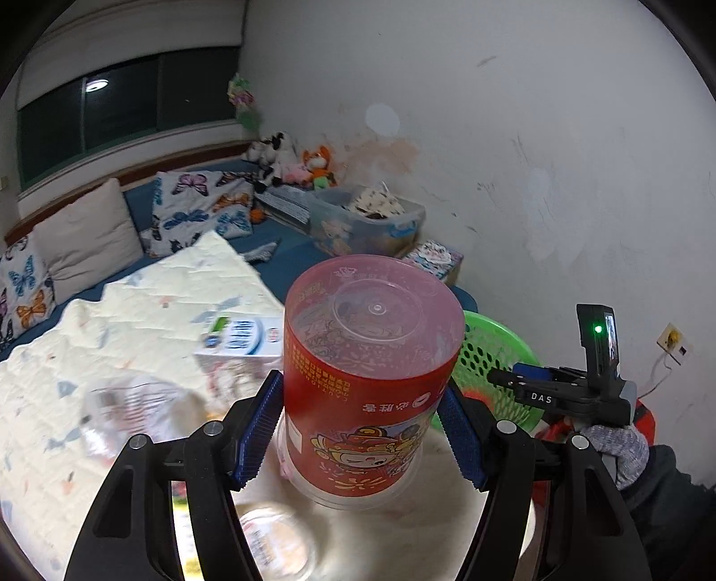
Is it the point at (353, 185) or the point at (219, 325) that's closer to the camera?
Answer: the point at (219, 325)
What is the distance between the camera and the point at (439, 147)? Report lengths in centimetres.
Answer: 88.2 cm
How much distance lies between the point at (439, 147) and the point at (155, 171), point to point? Report lengths in centimetres.
Answer: 161.2 cm
What distance is the point at (397, 402) from the camera at? Report lengths in centimetres.
Answer: 6.9 cm
Depth estimate for the point at (401, 448), please. Report lengths in centimetres.
Answer: 9.0 cm
